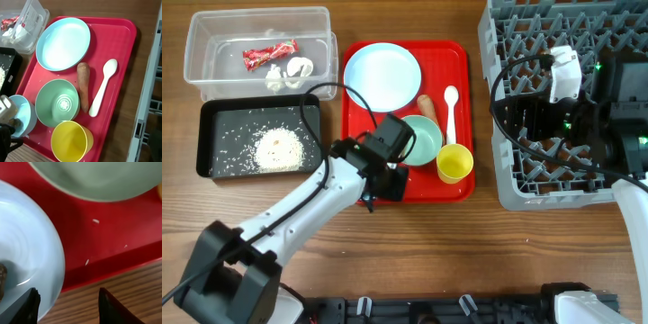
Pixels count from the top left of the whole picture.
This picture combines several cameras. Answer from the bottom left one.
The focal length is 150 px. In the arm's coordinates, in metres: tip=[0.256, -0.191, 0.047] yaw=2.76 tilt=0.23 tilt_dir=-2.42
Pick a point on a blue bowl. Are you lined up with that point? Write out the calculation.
Blue bowl: at (15, 220)
Going straight down, the gripper lands at: (66, 288)
Error right in the image ~ -0.042 m
Error up in the image ~ 0.043 m
Image right, in the arm's axes = (cos(yaw), sin(yaw)) = (cos(2.76), sin(2.76)) = (-0.928, 0.372)
Image up, in the arm's axes = (-sin(yaw), cos(yaw)) = (-0.372, -0.928)
Move = error right * image right + error up * image up = -0.042 * (-0.928, 0.372) + 0.043 * (-0.372, -0.928) = (0.023, -0.056) m
Target = tip + move = (0.256, -0.191) + (0.023, -0.056) = (0.279, -0.247) m
Distance to move = sqrt(0.023**2 + (-0.056)**2) = 0.061 m
Lined up (within 0.02 m)? 0.061 >= 0.02, so no
